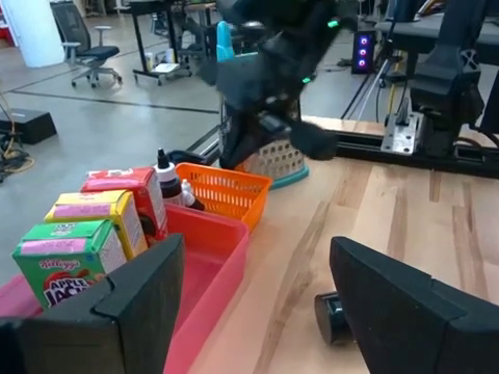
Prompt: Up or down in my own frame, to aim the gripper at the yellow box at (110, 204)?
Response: Down

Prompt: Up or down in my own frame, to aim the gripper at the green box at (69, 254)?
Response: Down

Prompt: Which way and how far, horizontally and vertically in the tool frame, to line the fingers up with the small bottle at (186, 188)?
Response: 7.0 cm left and 10.7 cm down

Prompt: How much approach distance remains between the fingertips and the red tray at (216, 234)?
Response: 25.5 cm

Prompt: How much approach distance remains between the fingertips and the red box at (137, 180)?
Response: 23.7 cm

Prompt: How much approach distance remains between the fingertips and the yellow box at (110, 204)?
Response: 19.2 cm

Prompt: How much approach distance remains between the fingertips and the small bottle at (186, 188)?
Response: 35.5 cm

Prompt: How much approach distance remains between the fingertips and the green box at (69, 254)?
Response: 13.7 cm

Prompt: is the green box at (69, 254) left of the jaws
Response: Yep

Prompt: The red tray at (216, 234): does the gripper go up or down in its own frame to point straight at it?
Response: Down

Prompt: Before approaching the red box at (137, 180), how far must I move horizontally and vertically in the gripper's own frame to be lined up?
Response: 10.5 cm left and 5.5 cm down

